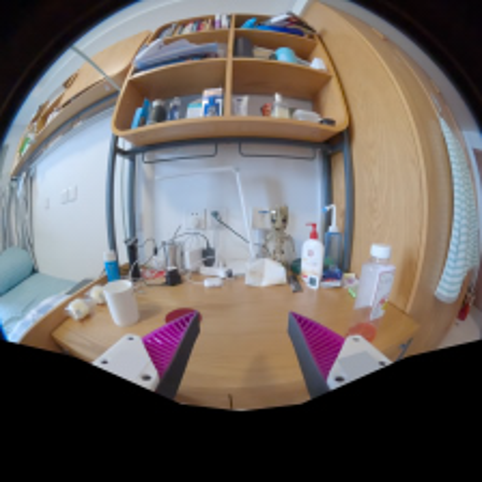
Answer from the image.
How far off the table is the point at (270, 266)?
It's 6.2 cm up.

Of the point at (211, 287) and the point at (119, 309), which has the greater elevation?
It's the point at (119, 309).

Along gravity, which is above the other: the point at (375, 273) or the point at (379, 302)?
It's the point at (375, 273).

